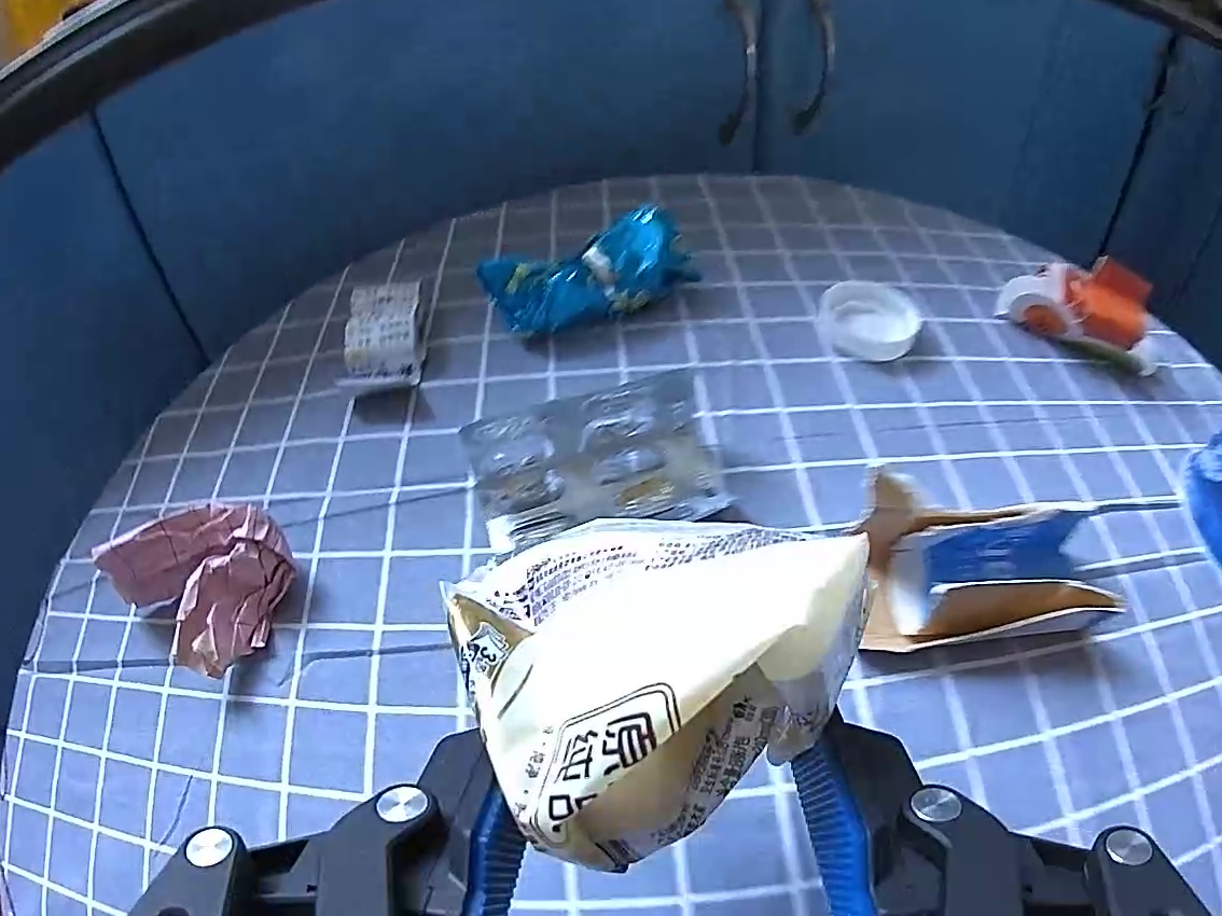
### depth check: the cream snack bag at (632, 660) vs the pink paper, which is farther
As for the cream snack bag at (632, 660) and the pink paper, the farther away is the pink paper.

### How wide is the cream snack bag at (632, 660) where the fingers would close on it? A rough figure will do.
The cream snack bag at (632, 660) is roughly 56 mm across.

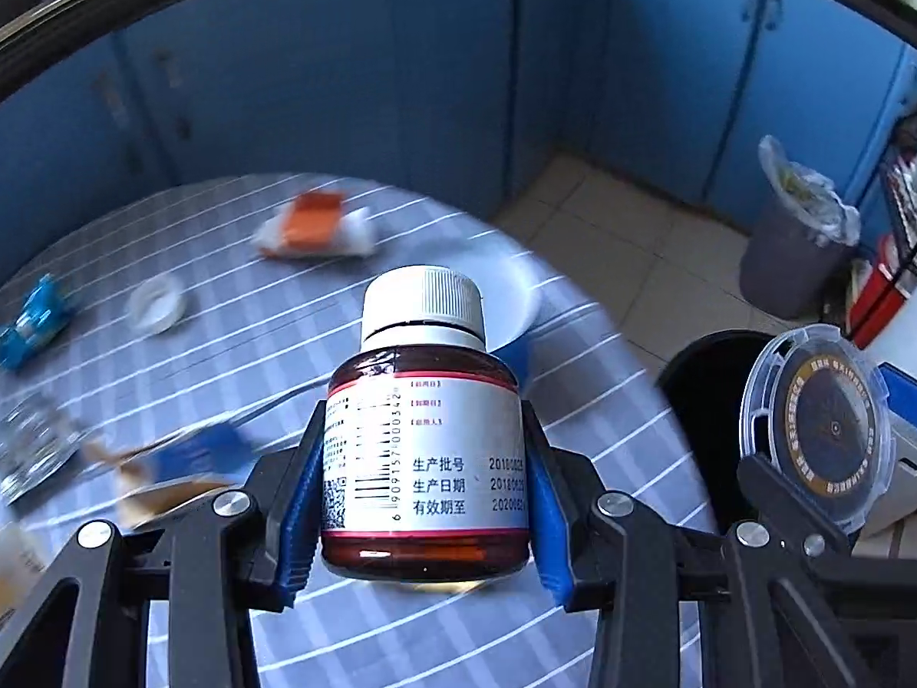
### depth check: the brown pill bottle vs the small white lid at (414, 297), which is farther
As for the brown pill bottle and the small white lid at (414, 297), the farther away is the small white lid.

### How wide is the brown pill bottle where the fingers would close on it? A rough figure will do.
The brown pill bottle is roughly 40 mm across.

